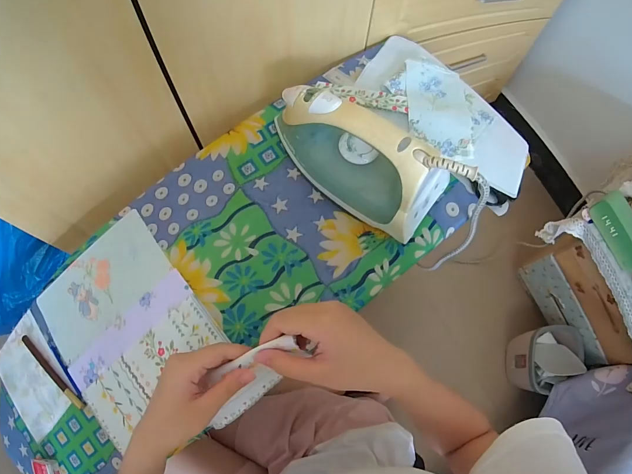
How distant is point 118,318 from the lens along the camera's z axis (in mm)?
389

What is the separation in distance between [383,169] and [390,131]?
53mm

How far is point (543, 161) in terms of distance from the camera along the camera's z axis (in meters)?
0.980

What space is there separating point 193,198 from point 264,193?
0.306 ft

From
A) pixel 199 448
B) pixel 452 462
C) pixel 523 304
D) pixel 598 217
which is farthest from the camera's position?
pixel 523 304

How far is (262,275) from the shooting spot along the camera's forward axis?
16.50 inches

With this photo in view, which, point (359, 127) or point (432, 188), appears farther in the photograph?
point (432, 188)

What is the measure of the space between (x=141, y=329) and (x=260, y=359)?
197 mm

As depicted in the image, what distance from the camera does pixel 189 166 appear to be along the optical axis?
465 millimetres

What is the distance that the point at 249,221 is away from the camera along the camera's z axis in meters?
0.442

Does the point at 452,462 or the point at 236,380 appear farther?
the point at 452,462

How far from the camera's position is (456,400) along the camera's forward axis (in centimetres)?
32.7

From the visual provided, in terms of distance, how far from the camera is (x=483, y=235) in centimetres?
98.9

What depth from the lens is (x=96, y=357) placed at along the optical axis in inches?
14.63

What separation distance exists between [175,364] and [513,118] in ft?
3.841

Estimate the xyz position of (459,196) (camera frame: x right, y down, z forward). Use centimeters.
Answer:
(18.5, -5.6, 44.2)

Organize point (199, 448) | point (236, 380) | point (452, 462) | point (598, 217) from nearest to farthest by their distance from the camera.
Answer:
point (236, 380) → point (452, 462) → point (199, 448) → point (598, 217)

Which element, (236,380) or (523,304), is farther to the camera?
(523,304)

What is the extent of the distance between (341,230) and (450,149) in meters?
0.187

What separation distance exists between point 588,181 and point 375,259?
82.3cm

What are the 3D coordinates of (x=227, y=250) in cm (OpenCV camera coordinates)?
(-10.8, 1.5, 42.7)

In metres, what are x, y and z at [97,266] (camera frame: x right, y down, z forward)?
(-0.290, 0.029, 0.413)

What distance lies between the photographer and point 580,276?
64.9 cm
